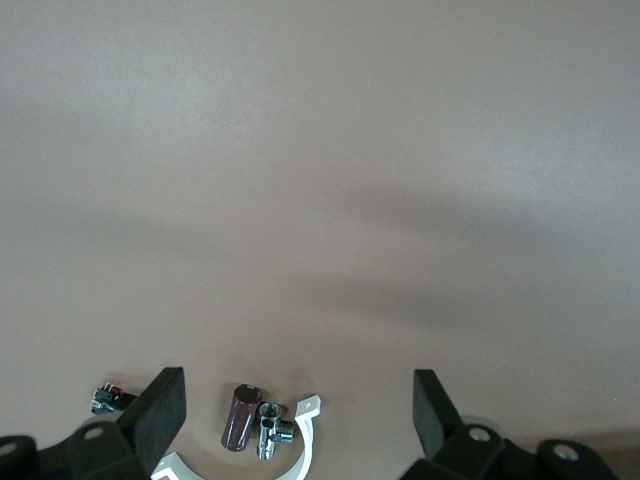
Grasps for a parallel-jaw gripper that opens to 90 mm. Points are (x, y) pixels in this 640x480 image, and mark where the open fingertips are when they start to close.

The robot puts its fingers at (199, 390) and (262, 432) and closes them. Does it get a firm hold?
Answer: No

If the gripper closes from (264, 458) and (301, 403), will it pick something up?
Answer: No

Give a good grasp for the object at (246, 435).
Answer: [[220, 408], [285, 448]]

